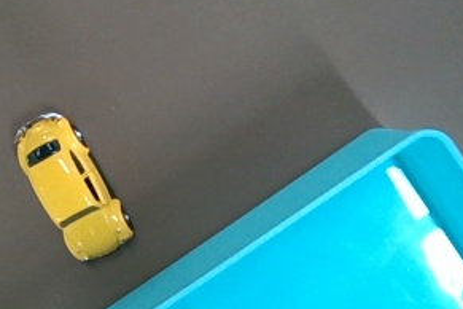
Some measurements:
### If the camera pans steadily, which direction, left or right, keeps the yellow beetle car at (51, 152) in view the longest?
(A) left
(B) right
A

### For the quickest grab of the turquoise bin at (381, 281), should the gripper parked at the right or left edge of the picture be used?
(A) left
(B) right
B

